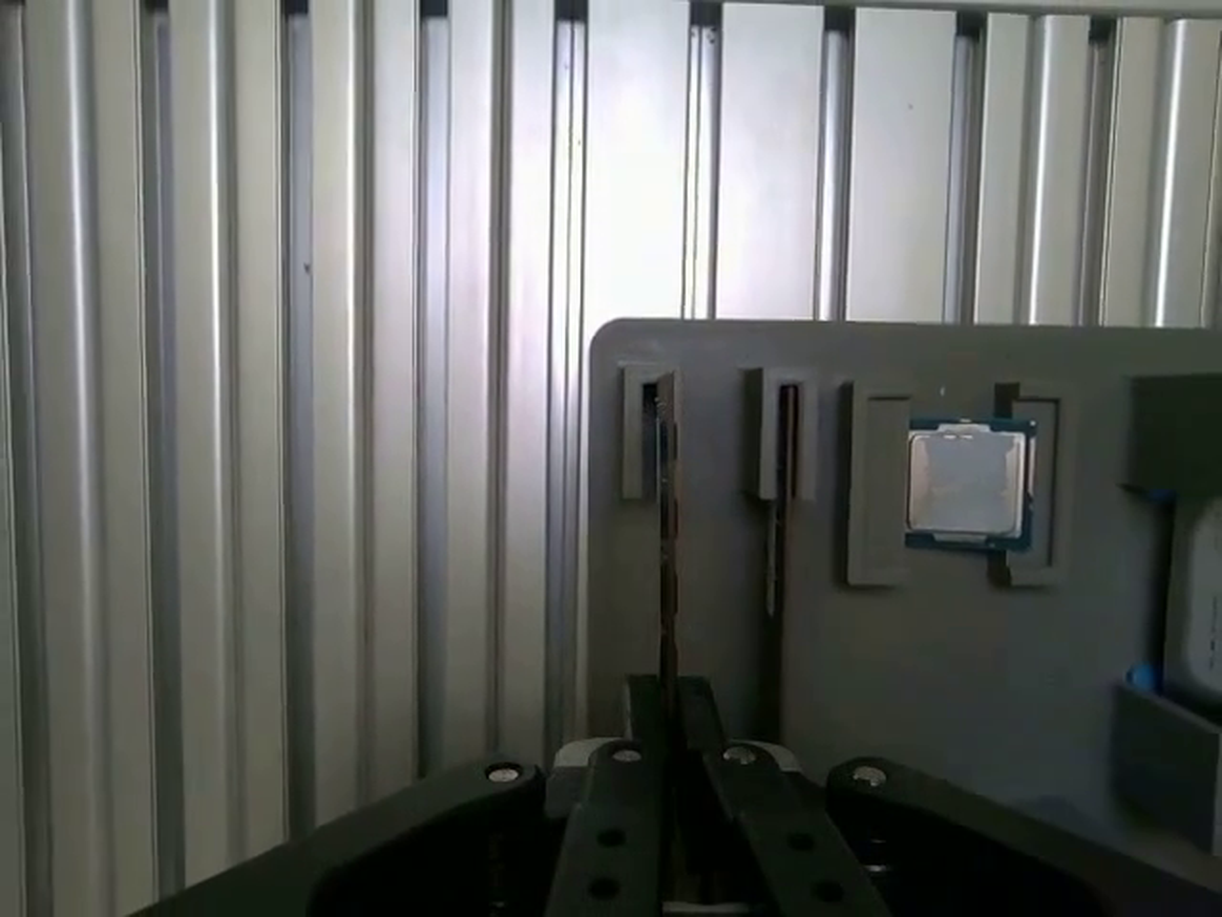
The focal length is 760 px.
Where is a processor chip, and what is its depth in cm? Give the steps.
Position in the image: (969, 467)
Endpoints: (968, 549), (971, 421)
Size in the image = sqrt((971 - 968)**2 + (549 - 421)**2) = 128 px
Actual size ~ 3.7 cm
Distance from the camera = focal length * actual size / size in the image = 760 * 3.7 / 128 = 22.0 cm
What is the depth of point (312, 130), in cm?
21.8
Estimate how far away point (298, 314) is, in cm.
22.0
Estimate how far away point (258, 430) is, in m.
0.221
